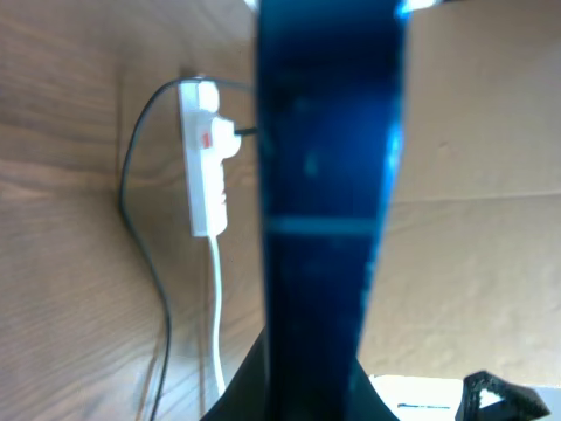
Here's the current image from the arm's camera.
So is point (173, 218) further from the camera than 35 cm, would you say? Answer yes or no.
Yes

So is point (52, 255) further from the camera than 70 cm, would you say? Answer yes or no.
No

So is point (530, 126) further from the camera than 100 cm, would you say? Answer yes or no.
No

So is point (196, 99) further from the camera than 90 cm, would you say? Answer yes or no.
No

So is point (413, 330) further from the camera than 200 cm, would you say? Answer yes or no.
No

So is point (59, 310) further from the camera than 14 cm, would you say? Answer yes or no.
Yes

